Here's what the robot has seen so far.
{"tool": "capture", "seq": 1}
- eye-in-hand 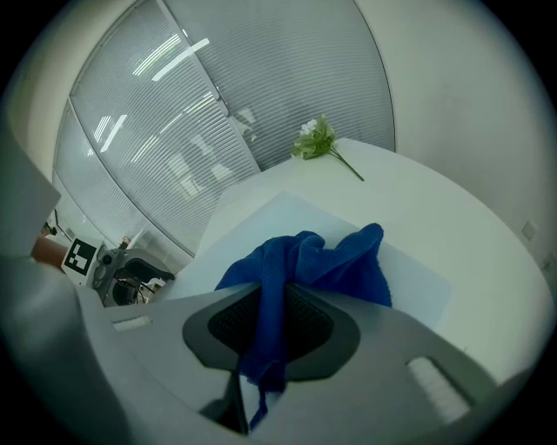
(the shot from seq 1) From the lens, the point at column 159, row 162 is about 67.5 centimeters away.
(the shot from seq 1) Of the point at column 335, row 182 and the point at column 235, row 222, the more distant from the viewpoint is the point at column 235, row 222.
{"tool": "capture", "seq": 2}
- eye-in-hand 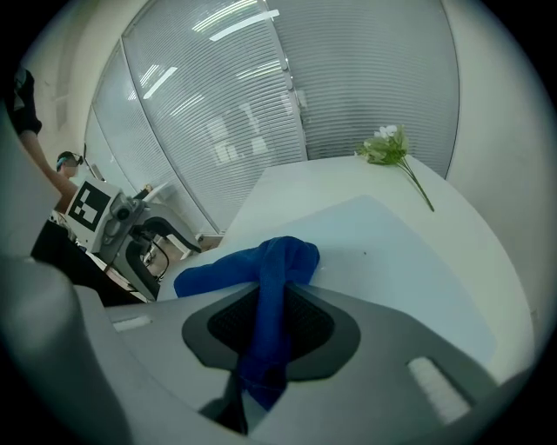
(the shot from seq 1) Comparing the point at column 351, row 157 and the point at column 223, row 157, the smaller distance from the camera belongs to the point at column 351, row 157.
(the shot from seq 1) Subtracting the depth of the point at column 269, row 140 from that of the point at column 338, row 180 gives -42.4 centimeters.
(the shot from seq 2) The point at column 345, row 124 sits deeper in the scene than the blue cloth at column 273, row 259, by 44.3 centimeters.
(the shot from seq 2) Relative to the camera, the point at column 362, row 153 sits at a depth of 36.3 centimeters.
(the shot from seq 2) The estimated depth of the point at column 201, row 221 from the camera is 138.1 centimeters.
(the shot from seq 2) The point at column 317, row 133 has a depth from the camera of 62.2 centimeters.
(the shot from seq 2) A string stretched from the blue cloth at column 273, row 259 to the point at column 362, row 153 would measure 45.8 centimeters.
